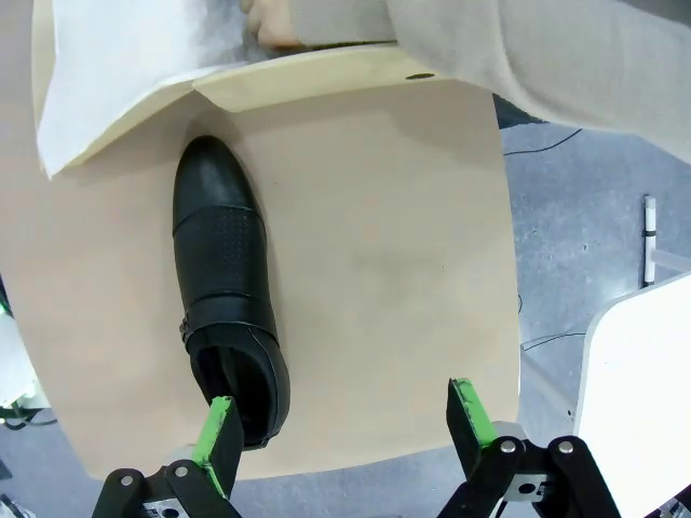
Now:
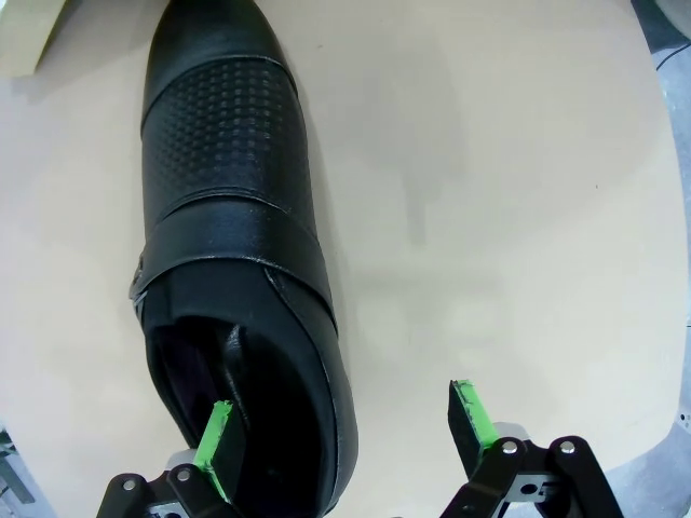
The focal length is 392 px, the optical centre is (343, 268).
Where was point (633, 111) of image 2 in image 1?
[482, 217]
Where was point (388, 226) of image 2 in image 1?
[311, 289]
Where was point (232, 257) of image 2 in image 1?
[232, 322]
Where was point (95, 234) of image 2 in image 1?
[135, 280]
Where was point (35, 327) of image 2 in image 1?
[83, 334]
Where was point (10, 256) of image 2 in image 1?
[65, 286]
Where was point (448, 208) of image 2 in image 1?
[346, 281]
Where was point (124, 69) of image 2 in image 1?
[152, 177]
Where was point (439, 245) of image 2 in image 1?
[340, 301]
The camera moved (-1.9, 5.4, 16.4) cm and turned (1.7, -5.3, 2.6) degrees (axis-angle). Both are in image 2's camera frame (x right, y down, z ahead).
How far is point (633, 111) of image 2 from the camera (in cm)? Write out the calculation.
Same point in image 1: (482, 217)
Lens distortion: too large to triangulate
Depth: about 18.5 cm
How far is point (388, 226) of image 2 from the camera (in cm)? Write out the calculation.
Same point in image 1: (311, 289)
Lens distortion: small
With the camera's turn undone = (311, 289) rotated by (-1.7, 5.3, -2.6) degrees = (349, 301)
Disparity in y = 301 - 226 = 75 px
Pixels from centre = 301 - 268 = 33 px
Depth = (focal length * move down - pixels from centre * move ahead) / disparity = (392 * 5.4 - 33 * 16.4) / 75 = (2116.8 - 541.2) / 75 = 1575.6 / 75 = 21.0 cm
